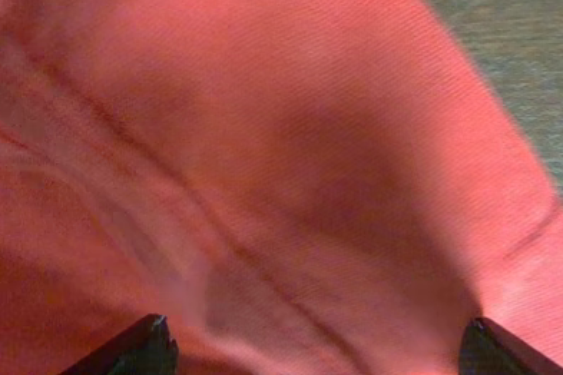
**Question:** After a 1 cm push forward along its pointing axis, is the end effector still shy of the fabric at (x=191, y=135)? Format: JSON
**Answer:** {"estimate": true}

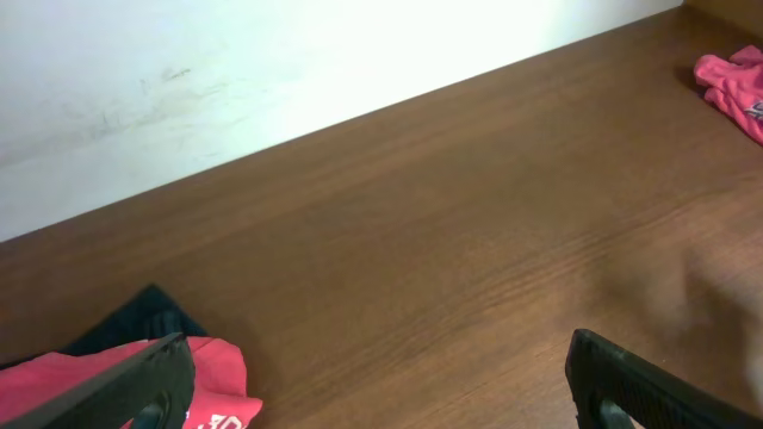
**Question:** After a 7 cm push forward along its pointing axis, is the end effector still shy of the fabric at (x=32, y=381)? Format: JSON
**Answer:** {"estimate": true}

